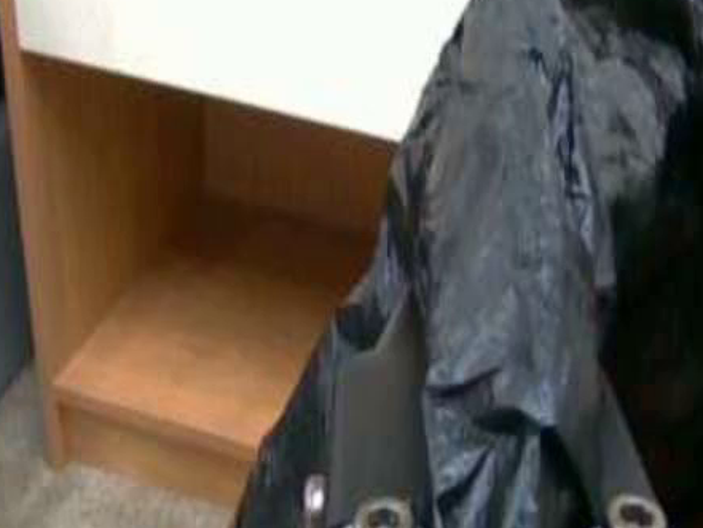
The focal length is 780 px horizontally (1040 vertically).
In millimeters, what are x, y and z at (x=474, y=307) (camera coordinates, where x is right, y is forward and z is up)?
(17, 106, -4)

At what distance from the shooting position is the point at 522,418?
97 millimetres

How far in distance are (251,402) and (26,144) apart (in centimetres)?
22.6

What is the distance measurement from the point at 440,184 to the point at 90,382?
1.879ft

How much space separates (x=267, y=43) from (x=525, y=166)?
381mm

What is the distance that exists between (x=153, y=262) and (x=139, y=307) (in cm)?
6.1

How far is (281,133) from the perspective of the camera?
0.854 m

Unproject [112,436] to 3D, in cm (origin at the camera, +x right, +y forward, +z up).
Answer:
(-19.9, 65.4, -10.9)

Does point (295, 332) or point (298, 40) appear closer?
point (298, 40)

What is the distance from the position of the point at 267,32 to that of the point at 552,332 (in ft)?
1.305

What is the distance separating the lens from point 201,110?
0.851m

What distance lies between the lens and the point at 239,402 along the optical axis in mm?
646

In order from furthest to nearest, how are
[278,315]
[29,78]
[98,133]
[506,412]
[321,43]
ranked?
[278,315], [98,133], [29,78], [321,43], [506,412]

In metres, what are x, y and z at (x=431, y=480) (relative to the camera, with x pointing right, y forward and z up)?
(0.011, 0.100, -0.021)

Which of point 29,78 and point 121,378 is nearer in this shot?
point 29,78

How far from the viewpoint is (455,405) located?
10.1cm

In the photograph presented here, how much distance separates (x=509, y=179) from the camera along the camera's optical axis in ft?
0.378

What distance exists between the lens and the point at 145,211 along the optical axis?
74.5cm

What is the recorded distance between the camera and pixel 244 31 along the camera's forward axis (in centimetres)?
48.0

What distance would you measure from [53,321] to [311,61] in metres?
0.281

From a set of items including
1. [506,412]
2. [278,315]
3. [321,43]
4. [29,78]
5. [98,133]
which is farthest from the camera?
[278,315]

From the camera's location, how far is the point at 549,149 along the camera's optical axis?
0.118 meters

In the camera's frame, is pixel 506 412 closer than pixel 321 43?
Yes
